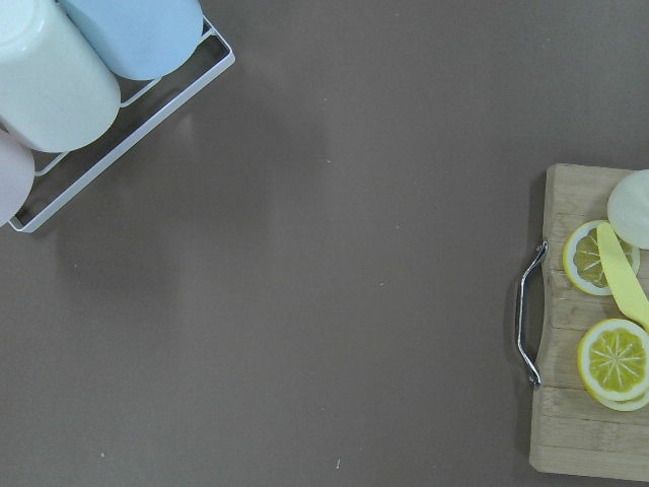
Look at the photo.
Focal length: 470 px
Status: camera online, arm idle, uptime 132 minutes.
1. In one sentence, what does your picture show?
It shows a grey-brown surface with a rack of pale cup-like items at the top left and a wooden board with lemon slices on the right.
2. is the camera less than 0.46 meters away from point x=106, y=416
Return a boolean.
True
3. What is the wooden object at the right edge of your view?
A cutting board
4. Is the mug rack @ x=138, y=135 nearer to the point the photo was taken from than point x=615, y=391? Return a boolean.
False
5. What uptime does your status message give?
132 minutes
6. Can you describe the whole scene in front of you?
I'm looking down at a plain grey-brown surface that is mostly empty in the middle. At the top left, a pale rack holds white, blue and pale pinkish cups or similar rounded items. On the right, a wooden board with a metal handle has lemon slices, a yellow utensil and a whitish rounded object on it.
